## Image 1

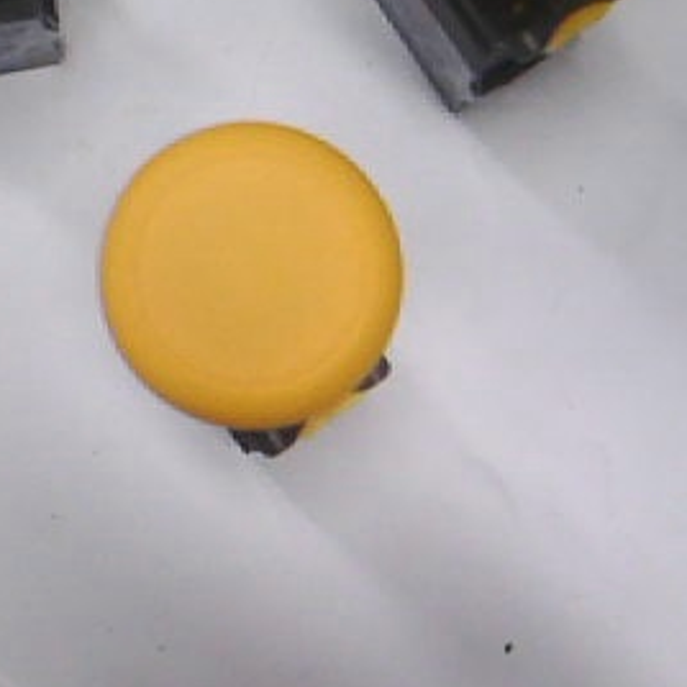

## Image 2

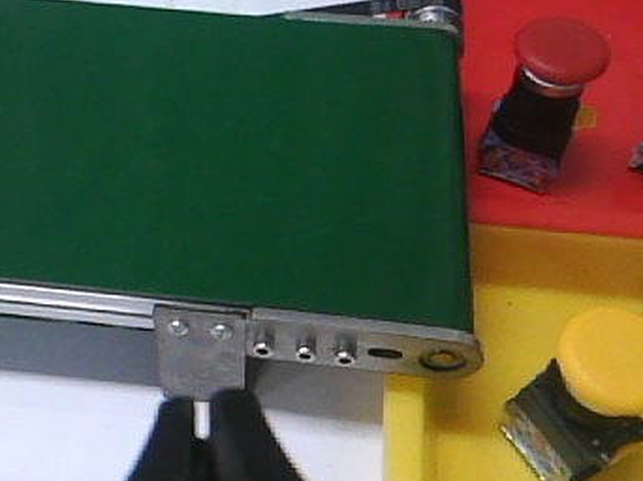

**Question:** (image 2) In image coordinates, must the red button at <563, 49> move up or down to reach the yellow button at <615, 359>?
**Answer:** Down.

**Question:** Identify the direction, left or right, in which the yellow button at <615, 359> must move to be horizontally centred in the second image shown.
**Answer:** Left.

